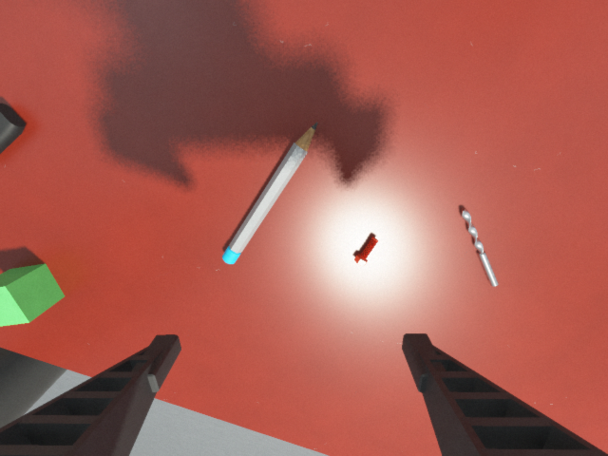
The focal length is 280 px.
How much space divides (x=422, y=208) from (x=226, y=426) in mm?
1795

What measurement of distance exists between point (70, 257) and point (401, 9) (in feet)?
0.861

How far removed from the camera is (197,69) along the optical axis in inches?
6.10

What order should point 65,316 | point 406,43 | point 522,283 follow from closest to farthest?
point 406,43 → point 522,283 → point 65,316

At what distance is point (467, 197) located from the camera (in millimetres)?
177

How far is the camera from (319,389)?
247 millimetres

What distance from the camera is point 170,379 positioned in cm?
24.8

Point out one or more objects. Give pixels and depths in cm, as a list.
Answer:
- block (27,294): 19.1 cm
- pencil (269,196): 17.2 cm
- bolt (366,253): 18.8 cm

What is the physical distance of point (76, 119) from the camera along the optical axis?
0.167 metres

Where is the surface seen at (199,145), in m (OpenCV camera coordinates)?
(-0.063, -0.050, 0.170)

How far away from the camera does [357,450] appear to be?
27.7cm

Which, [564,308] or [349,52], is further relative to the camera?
[564,308]

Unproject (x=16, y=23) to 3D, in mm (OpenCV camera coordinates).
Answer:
(-153, -109, 149)

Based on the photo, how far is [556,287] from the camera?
199 mm

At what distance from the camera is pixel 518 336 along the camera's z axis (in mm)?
217

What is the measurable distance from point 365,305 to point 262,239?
0.300ft

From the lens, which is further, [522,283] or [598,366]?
[598,366]

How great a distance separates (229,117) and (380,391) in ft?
0.815
